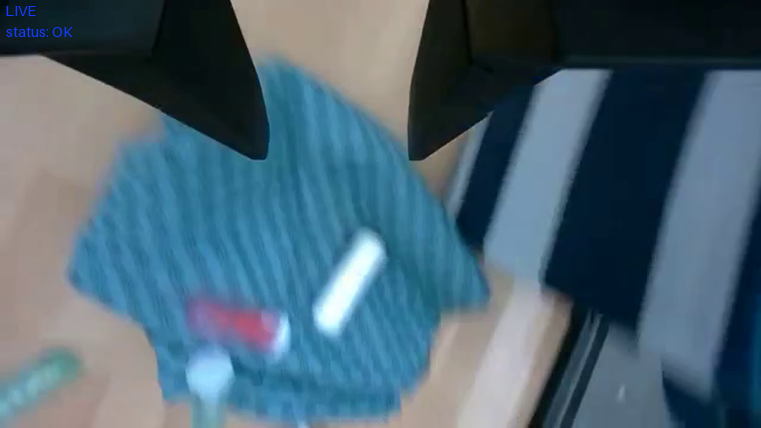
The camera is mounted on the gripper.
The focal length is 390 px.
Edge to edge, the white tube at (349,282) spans 0.031 meters.
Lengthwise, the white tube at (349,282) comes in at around 0.089 meters.
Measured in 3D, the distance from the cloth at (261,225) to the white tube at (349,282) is 0.082 meters.
